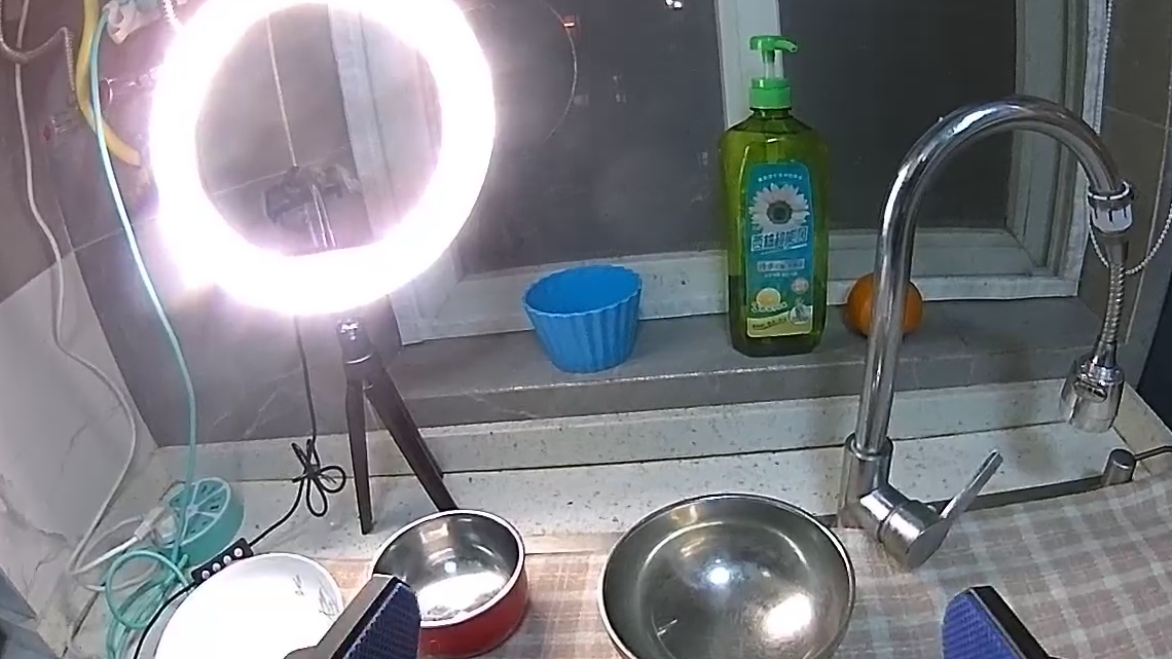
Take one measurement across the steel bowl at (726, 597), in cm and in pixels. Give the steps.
Physical size ≈ 14.1 cm
Opposite edges: (599, 605), (853, 605)
Size in pixels = 853 − 599 = 254 px
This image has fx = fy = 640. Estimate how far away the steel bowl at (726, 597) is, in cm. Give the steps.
Distance from the camera = focal length × physical size / size in pixels = 640 × 14.1 / 254 = 35.5 cm
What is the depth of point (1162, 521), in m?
0.417
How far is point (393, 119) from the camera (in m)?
0.537
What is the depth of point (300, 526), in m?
0.549
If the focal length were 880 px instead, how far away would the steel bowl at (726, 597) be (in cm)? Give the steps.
Distance from the camera = focal length × physical size / size in pixels = 880 × 14.1 / 254 = 48.9 cm
